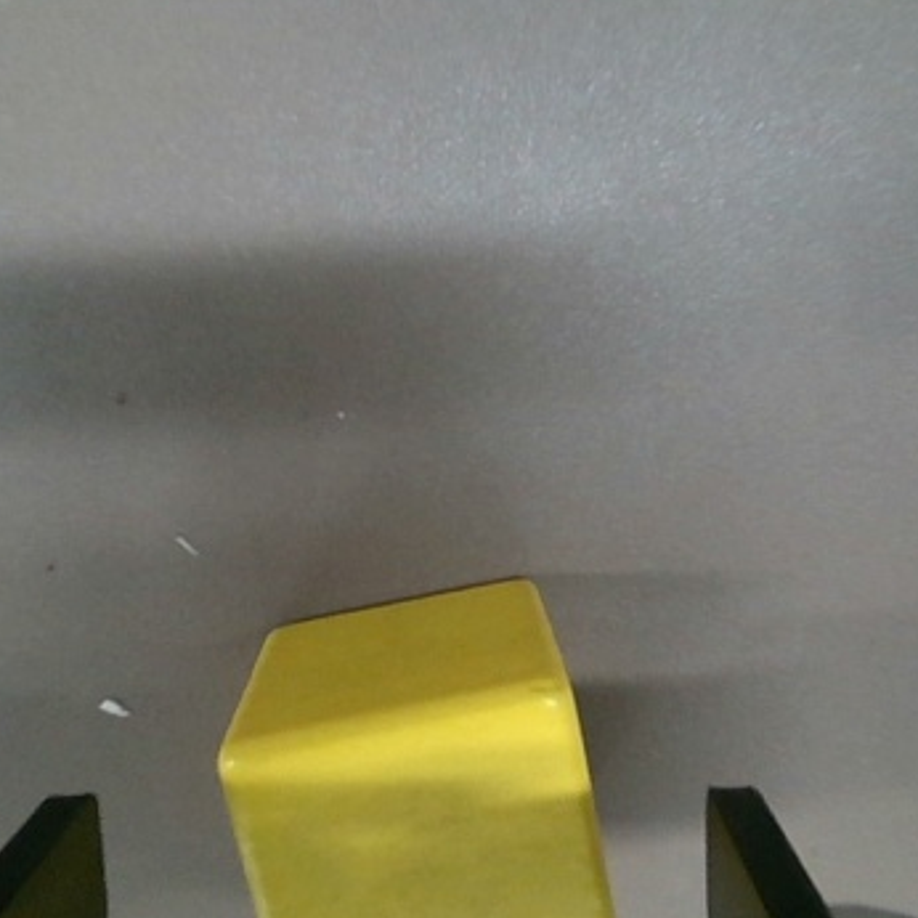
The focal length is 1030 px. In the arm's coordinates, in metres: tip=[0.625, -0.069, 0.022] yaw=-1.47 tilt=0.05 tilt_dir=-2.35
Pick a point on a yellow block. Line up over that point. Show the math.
Yellow block: pixel (415, 845)
Spot straight below the gripper: (405, 810)
Offset right in the picture: about 0.002 m
Offset up in the picture: about 0.004 m
Picture right, in the arm's axes = (cos(yaw), sin(yaw)) = (cos(-1.47), sin(-1.47)) = (0.101, -0.995)
Picture up, in the arm's axes = (-sin(yaw), cos(yaw)) = (0.995, 0.101)
Move = offset right * picture right + offset up * picture up = 0.002 * (0.101, -0.995) + 0.004 * (0.995, 0.101) = (0.004, -0.002) m
Goal = tip + move = (0.625, -0.069) + (0.004, -0.002) = (0.629, -0.071) m
Distance to move = sqrt(0.004^2 + (-0.002)^2) = 0.004 m
Already lined up (within 0.02 m)? 0.004 < 0.02, so yes
